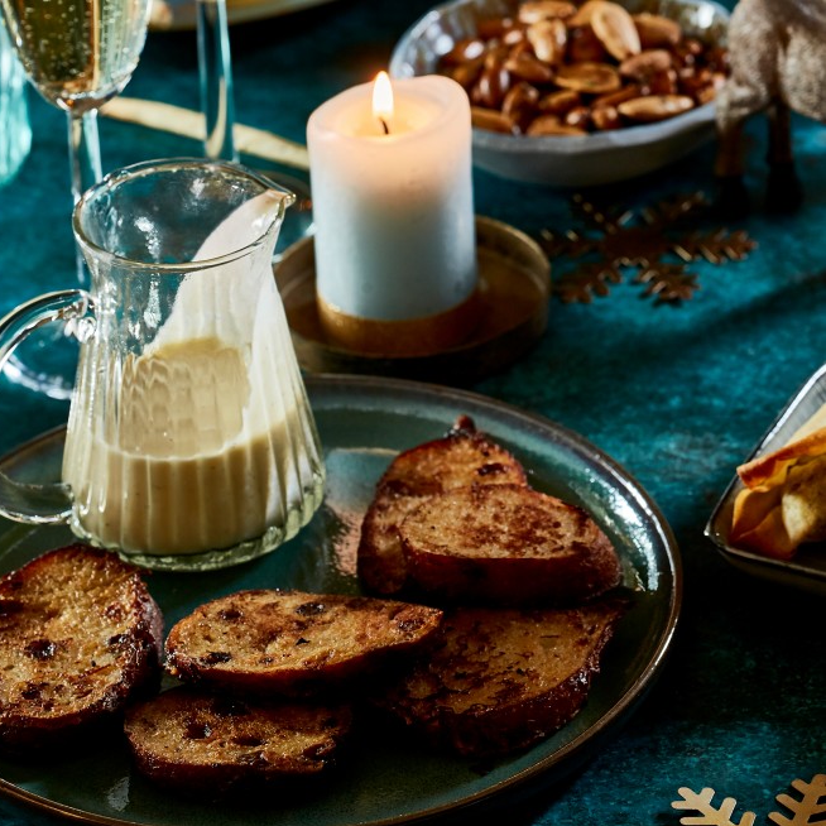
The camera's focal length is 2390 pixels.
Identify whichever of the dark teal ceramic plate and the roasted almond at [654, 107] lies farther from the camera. roasted almond
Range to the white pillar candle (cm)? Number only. 87.2
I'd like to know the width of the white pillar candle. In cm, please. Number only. 5.9
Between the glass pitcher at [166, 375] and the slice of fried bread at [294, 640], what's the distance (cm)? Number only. 10.5
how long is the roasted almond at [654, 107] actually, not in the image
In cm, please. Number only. 3.2
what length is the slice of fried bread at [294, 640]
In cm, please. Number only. 8.2
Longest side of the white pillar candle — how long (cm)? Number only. 8.8
